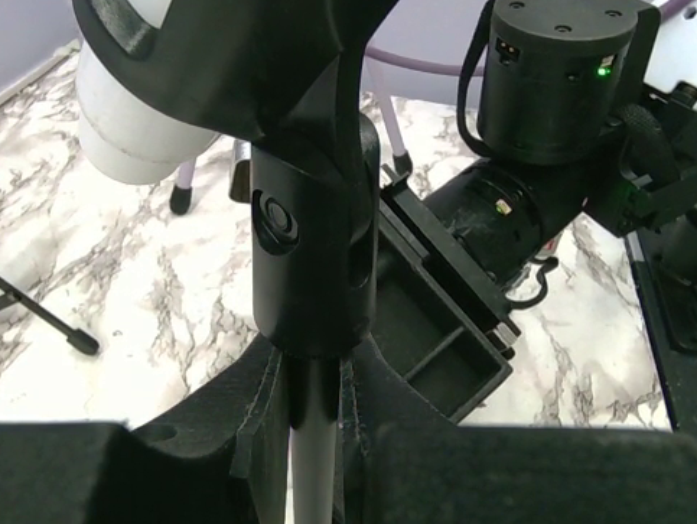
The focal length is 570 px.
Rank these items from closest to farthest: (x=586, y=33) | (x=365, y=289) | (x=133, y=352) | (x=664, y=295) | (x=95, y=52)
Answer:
(x=95, y=52) < (x=365, y=289) < (x=586, y=33) < (x=133, y=352) < (x=664, y=295)

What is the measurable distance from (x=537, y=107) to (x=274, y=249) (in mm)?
172

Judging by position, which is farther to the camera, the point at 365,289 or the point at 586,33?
the point at 586,33

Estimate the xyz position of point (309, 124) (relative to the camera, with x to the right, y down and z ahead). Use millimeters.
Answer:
(-6, -21, 87)

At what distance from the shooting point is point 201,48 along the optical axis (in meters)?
0.077

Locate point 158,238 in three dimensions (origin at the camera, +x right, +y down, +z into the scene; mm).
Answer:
(-173, -21, 510)

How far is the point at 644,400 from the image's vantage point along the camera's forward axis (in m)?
0.424

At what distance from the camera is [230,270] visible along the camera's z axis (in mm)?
488

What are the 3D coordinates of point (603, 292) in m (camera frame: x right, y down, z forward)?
(0.228, 0.027, 0.506)

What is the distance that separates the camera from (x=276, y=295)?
105 millimetres

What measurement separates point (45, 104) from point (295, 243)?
2.287 feet

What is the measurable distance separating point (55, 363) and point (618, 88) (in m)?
0.397

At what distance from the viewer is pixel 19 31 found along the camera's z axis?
70.9 cm

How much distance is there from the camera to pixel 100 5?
8.1 centimetres

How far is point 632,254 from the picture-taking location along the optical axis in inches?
21.50

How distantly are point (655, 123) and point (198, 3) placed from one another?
0.852ft

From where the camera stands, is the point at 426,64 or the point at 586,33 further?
the point at 426,64

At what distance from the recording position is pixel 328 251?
9.7 centimetres

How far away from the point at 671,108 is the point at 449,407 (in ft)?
0.628

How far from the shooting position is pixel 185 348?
1.394 feet

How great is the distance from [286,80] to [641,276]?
524 mm

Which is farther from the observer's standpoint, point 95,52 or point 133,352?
point 133,352

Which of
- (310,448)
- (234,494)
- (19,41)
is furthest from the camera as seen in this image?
(19,41)
